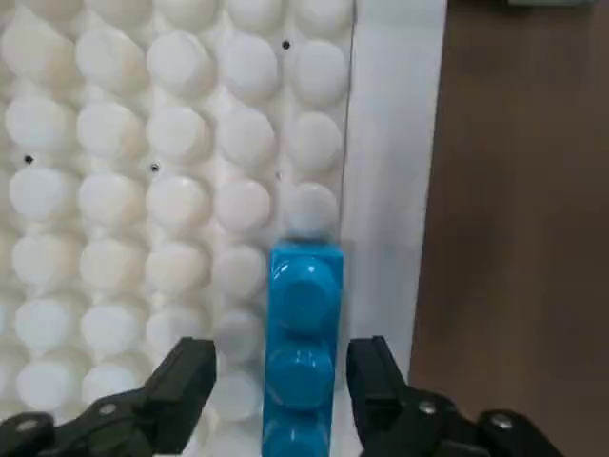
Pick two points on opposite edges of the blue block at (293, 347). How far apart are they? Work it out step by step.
Physical span ~ 2.9 cm
Edges: (265, 346), (336, 350)
Span in the image = sqrt((336 - 265)**2 + (350 - 346)**2) = 71 px
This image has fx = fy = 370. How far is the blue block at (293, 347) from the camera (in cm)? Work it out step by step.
Depth = focal length * physical span / span in the image = 370 * 2.9 / 71 = 15.1 cm
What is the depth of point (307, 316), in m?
0.14
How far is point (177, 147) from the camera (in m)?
0.17
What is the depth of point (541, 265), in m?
0.21
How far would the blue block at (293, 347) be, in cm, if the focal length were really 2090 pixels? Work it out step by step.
Depth = focal length * physical span / span in the image = 2090 * 2.9 / 71 = 85.4 cm
